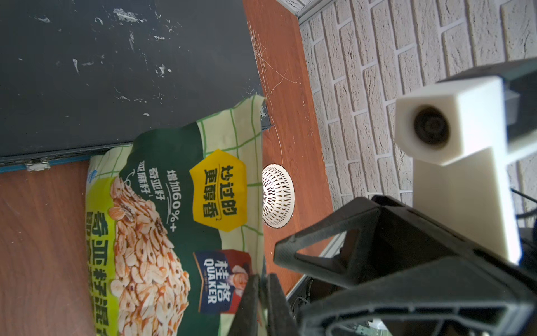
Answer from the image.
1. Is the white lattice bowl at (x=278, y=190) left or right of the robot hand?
right
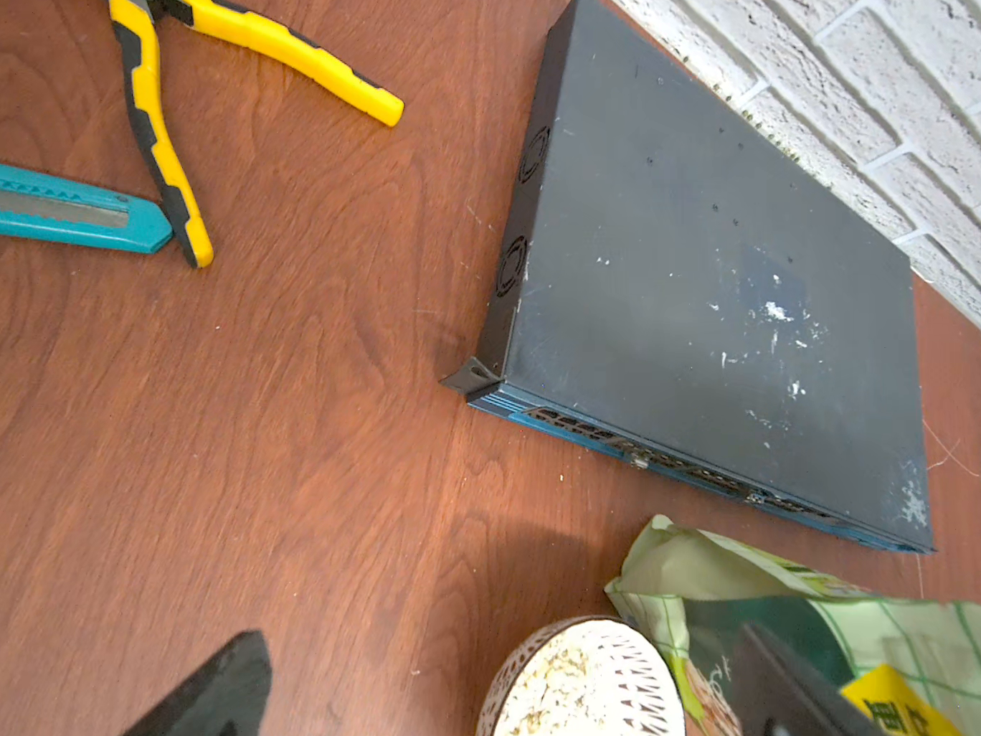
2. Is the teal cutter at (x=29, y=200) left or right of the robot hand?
left
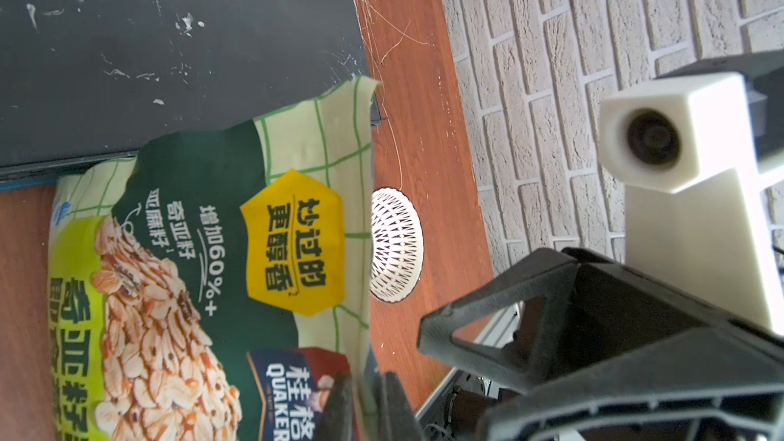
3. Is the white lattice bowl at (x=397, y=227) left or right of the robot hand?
right
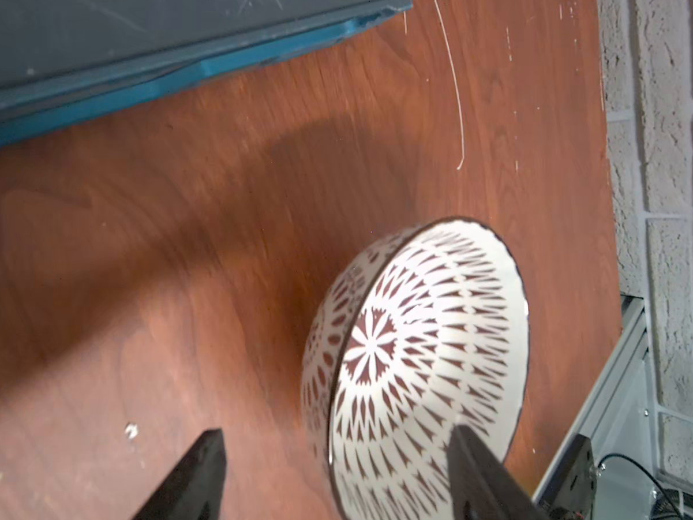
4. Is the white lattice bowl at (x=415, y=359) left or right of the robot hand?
right
